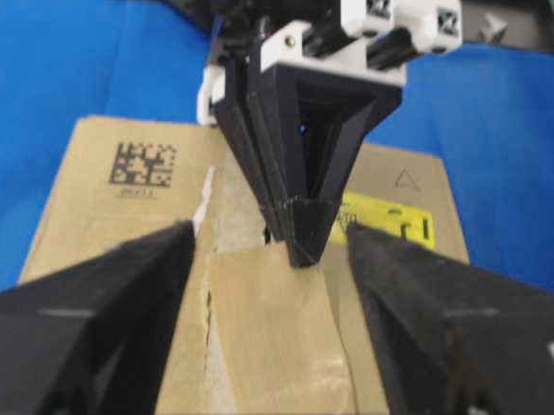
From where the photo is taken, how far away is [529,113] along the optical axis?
584 mm

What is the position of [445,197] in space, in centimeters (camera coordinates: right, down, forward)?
(9.1, -0.5, 33.5)

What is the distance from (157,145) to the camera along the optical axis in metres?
0.325

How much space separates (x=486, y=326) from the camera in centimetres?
7.8

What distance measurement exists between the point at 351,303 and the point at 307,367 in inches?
1.91

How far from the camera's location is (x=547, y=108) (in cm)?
59.3

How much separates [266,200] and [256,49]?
60 mm

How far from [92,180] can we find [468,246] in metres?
0.281

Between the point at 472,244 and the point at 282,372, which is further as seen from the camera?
the point at 472,244

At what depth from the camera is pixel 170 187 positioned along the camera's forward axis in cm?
30.5

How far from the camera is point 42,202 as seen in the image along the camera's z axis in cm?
42.7

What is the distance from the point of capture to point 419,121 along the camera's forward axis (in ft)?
1.808

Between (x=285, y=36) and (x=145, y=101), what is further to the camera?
(x=145, y=101)

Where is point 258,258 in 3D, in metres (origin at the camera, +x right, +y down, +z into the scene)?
(-0.007, 0.020, 0.246)

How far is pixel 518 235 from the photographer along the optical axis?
471 mm

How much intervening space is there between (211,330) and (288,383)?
1.64 inches

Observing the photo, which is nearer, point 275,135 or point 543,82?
point 275,135
